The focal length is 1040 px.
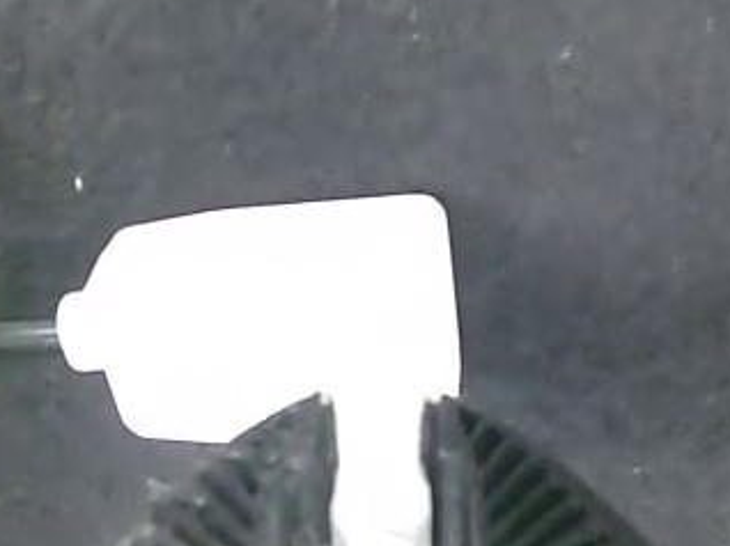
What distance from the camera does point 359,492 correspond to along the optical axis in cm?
12.4

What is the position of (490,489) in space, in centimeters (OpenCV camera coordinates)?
(1.4, 2.4, 11.3)

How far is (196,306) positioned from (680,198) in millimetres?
67

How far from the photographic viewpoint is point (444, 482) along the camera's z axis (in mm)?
120

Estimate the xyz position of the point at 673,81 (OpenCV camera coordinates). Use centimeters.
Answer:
(3.9, -2.4, 13.1)

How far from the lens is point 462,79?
13.4 centimetres

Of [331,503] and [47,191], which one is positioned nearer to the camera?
[331,503]

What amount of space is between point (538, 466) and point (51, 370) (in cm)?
8.5

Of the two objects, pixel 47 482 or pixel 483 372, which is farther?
pixel 47 482

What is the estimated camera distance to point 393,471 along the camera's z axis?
12.6 cm

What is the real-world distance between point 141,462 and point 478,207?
72 millimetres

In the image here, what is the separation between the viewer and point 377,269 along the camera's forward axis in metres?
0.14

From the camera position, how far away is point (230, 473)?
0.380 ft

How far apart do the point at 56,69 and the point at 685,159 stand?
3.28 inches

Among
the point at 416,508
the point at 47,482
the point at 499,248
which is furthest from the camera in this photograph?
the point at 47,482

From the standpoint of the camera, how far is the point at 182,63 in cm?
13.7

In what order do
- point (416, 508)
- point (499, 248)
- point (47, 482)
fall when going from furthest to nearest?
point (47, 482) > point (499, 248) > point (416, 508)

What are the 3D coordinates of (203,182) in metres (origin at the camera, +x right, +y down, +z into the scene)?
(-0.022, -0.012, 0.146)

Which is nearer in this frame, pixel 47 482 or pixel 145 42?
pixel 145 42

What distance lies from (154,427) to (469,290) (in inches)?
1.94

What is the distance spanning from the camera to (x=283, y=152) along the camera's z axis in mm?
142

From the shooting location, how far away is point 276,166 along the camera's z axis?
0.14 m

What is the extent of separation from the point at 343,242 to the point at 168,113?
29 millimetres
